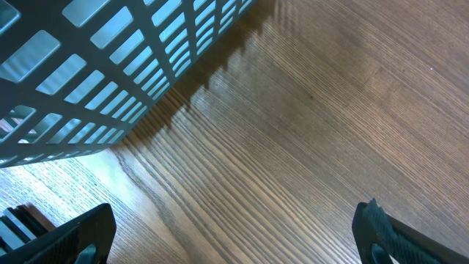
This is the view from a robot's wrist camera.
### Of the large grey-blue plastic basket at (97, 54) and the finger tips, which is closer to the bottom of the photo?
the finger tips

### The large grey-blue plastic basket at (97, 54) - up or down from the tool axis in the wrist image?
up

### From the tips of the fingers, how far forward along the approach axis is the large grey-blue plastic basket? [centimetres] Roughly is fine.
7

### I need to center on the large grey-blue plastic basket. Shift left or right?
left

